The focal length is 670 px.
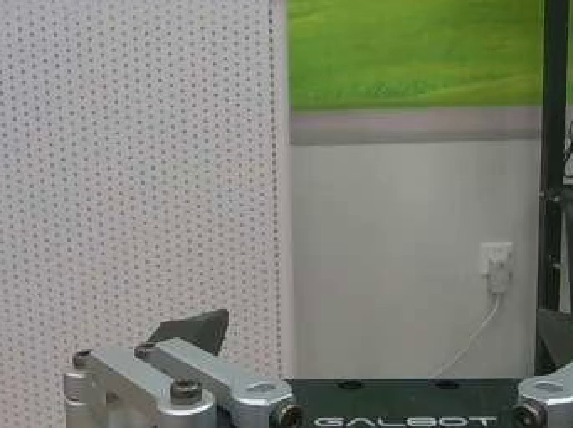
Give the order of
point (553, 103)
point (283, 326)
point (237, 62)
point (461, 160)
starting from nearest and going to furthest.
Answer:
1. point (237, 62)
2. point (283, 326)
3. point (553, 103)
4. point (461, 160)

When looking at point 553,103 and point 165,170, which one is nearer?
point 165,170

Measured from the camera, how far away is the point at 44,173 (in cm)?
106.2

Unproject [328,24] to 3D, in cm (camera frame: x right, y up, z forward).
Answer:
(9.8, 44.3, 151.7)

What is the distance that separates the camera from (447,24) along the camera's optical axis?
1516mm

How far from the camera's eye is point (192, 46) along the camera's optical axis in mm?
1021

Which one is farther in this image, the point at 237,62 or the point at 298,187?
the point at 298,187

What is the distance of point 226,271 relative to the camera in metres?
1.09

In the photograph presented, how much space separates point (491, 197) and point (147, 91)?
93.0cm

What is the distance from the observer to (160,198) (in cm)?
107.0

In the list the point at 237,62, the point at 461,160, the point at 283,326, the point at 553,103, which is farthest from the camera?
the point at 461,160

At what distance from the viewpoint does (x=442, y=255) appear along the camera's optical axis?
1634 mm

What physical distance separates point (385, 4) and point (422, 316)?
776mm

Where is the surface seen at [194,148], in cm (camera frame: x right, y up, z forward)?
(-14.4, 10.4, 105.4)

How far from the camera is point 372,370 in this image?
169.4 centimetres

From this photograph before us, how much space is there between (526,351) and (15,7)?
1397 mm

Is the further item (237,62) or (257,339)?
(257,339)

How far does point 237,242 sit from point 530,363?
99.6 cm

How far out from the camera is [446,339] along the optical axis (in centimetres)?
167.9

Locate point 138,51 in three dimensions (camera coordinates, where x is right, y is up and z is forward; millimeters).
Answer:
(-225, 250, 1023)

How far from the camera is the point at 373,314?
1.67 meters

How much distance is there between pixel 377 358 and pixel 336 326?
0.14m

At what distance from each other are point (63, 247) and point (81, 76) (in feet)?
0.89
